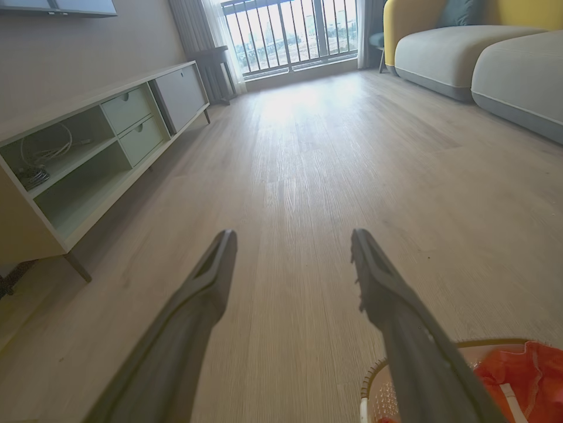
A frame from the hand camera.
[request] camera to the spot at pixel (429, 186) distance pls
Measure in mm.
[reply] The camera is 1028 millimetres from the spot at pixel (429, 186).
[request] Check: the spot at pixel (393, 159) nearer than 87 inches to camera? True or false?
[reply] true
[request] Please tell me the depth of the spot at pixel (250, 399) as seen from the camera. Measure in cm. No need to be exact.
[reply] I'd estimate 58 centimetres.
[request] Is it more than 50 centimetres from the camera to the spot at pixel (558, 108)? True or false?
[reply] true
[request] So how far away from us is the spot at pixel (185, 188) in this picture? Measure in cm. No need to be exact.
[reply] The spot at pixel (185, 188) sits about 153 centimetres away.
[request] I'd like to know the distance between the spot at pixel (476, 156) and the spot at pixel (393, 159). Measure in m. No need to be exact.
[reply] About 0.33 metres.
